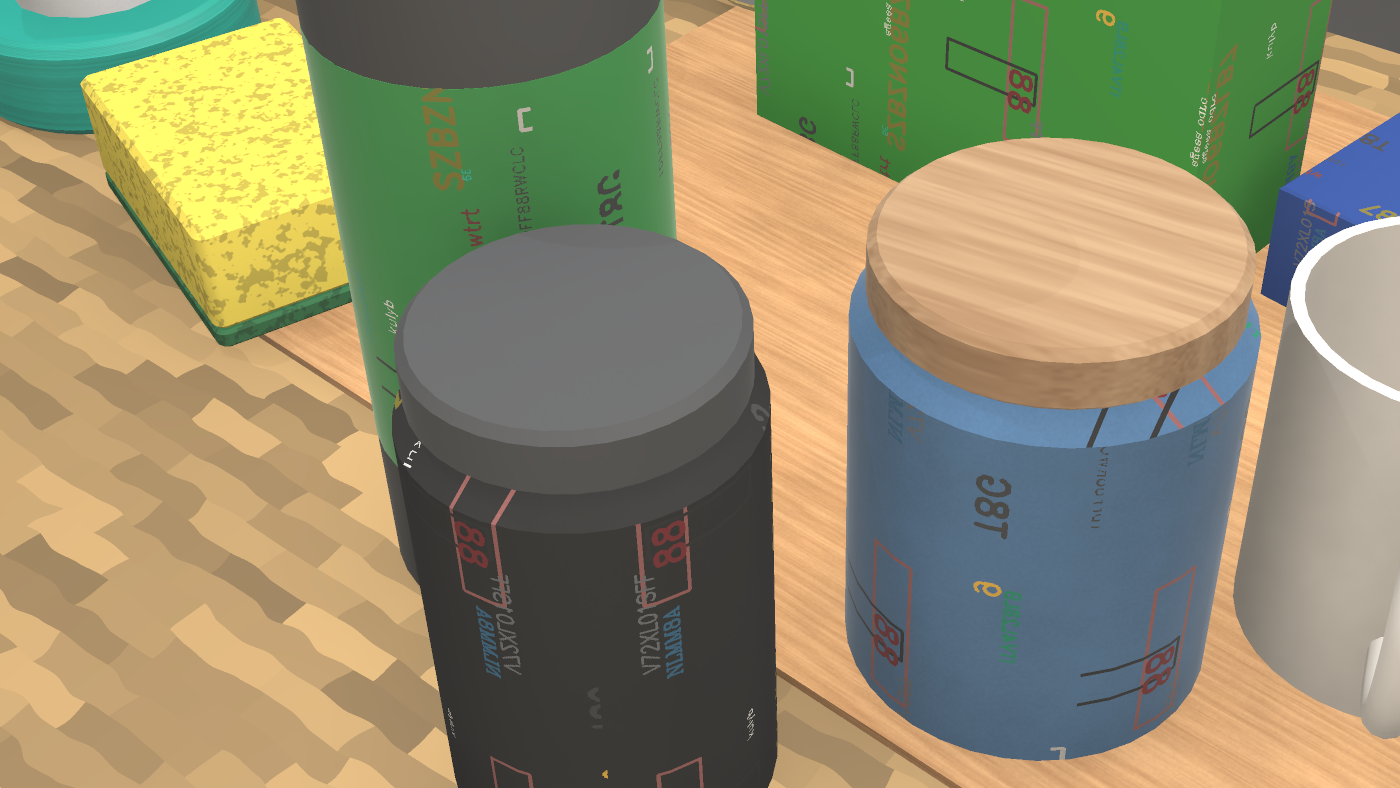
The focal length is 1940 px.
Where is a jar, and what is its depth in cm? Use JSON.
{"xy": [1043, 442], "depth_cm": 37.0}
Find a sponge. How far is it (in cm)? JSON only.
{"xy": [226, 176], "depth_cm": 56.0}
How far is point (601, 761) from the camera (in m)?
0.386
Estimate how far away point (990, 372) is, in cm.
36.7
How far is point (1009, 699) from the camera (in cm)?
41.6
